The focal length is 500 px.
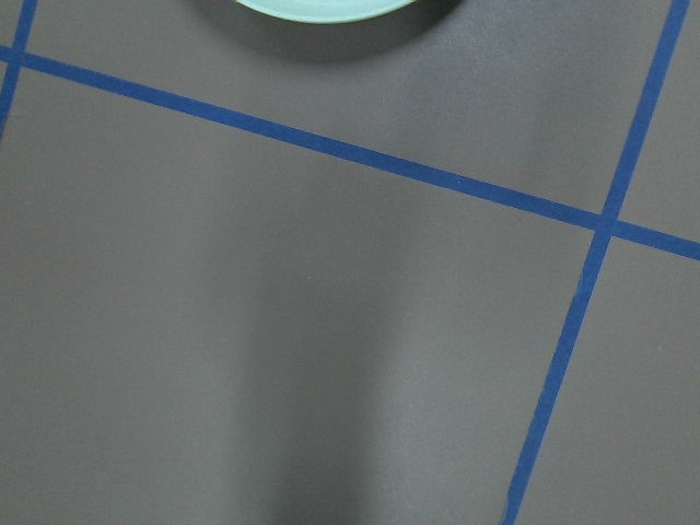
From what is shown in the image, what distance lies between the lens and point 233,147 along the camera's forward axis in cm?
33.6

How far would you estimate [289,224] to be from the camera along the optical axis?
335 millimetres

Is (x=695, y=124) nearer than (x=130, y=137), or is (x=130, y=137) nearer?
(x=695, y=124)

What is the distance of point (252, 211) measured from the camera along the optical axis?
0.337 metres

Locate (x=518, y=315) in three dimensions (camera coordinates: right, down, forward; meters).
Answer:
(0.108, 0.035, 0.323)

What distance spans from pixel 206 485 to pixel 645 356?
30.3 centimetres

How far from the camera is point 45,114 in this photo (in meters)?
0.347

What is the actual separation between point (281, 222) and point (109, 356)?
0.154 metres

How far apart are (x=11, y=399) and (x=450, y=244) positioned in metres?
0.329

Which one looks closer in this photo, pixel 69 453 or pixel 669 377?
pixel 669 377

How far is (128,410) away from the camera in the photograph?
13.88 inches

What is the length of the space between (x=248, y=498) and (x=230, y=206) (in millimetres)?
201

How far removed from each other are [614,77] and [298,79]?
19.7cm

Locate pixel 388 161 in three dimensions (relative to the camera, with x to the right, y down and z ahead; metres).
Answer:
(0.025, -0.064, 0.326)

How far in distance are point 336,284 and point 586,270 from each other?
159mm

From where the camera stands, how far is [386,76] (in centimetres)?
32.3

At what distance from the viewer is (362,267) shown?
331mm

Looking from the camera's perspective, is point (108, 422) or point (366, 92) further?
point (108, 422)

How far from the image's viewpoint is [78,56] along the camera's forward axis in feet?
1.125

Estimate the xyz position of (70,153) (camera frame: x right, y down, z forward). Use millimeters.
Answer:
(-193, -74, 347)

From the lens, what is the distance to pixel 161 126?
0.340m
